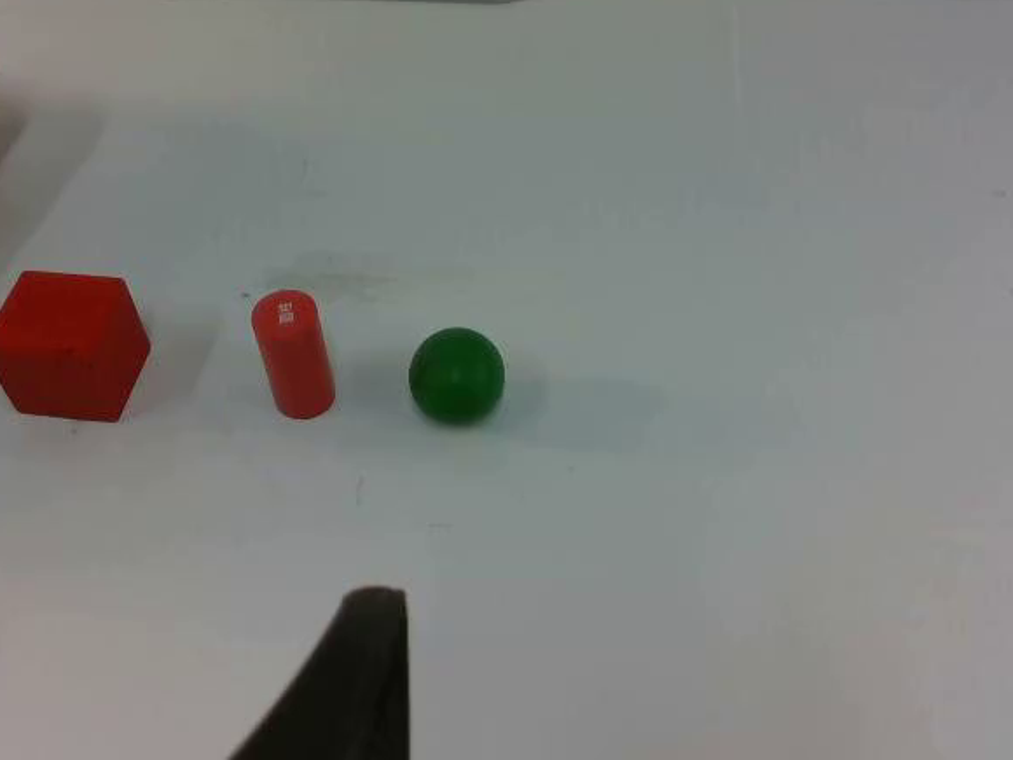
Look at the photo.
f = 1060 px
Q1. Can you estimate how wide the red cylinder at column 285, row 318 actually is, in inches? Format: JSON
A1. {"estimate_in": 1.1}

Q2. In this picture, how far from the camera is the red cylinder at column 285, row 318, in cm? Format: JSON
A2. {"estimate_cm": 45.2}

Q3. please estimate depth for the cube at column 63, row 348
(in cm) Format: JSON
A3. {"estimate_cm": 46.0}

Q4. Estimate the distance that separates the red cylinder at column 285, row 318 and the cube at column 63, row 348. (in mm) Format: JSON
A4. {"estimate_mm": 97}

